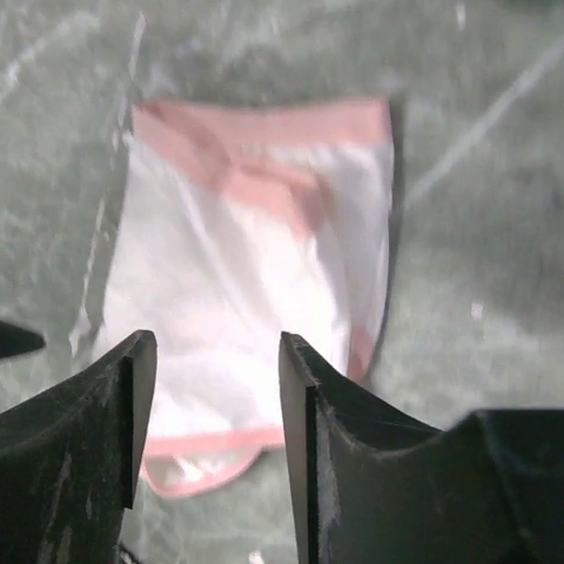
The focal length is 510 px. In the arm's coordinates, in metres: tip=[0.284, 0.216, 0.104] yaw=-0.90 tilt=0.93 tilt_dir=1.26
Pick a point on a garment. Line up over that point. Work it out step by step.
Garment: at (254, 235)
Spot straight below the gripper: (352, 299)
Error right in the picture ≈ -0.051 m
Error up in the picture ≈ 0.026 m
Picture right, in the arm's axes = (cos(yaw), sin(yaw)) = (cos(-0.90), sin(-0.90)) = (0.622, -0.783)
Picture up, in the arm's axes = (-sin(yaw), cos(yaw)) = (0.783, 0.622)
Move = error right · picture right + error up · picture up = -0.051 · (0.622, -0.783) + 0.026 · (0.783, 0.622) = (-0.011, 0.056) m
New position = tip + move = (0.284, 0.216) + (-0.011, 0.056) = (0.273, 0.272) m
Distance to move = √((-0.011)² + 0.056²) = 0.057 m
Lined up before moving (within 0.02 m)? 0.057 ≥ 0.02, so no
